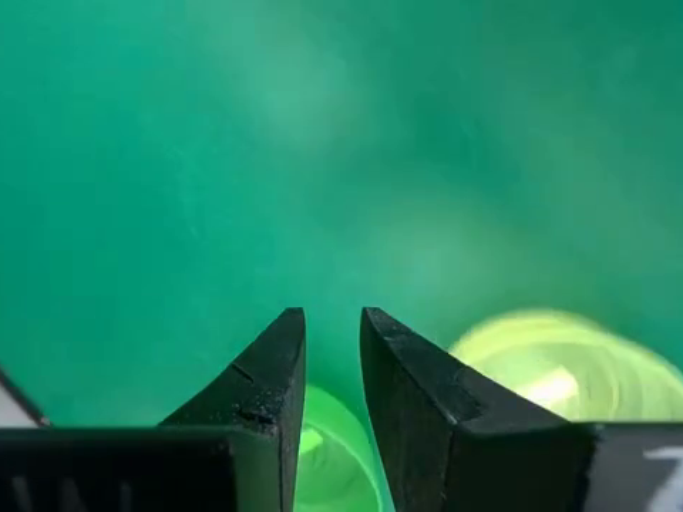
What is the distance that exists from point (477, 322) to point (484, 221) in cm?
5.8

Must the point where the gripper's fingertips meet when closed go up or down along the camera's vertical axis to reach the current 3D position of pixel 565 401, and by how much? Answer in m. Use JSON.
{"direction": "down", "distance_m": 0.064}

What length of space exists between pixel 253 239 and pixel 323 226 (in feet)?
0.14

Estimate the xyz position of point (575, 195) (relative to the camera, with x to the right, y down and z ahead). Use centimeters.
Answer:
(11.5, -3.0, 24.0)

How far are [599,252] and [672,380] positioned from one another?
3.26 inches

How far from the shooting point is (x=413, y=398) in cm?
7.6

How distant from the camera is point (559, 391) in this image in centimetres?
27.4

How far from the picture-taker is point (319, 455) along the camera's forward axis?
0.976 feet

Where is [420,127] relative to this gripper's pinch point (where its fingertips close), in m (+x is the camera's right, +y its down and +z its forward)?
(0.039, -0.084, 0.132)

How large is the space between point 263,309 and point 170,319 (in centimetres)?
6.7

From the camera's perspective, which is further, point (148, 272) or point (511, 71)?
point (148, 272)

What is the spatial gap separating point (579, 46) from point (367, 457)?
0.24 meters

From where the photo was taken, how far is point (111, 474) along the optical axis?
33 mm

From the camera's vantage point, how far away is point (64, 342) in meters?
0.32

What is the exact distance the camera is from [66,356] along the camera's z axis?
1.064 feet

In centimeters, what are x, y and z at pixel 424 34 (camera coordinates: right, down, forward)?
(4.0, -10.7, 22.8)

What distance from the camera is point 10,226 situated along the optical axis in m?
0.30

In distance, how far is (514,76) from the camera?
22.8 cm

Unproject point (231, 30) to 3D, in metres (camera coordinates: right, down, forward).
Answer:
(-0.058, -0.119, 0.240)

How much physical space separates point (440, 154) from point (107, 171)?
0.20m

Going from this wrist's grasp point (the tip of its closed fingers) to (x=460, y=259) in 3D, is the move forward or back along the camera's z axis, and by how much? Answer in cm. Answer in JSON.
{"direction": "forward", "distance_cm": 15.0}

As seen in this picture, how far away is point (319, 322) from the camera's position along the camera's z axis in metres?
0.28

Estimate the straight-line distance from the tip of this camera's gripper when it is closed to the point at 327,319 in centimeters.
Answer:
17.4
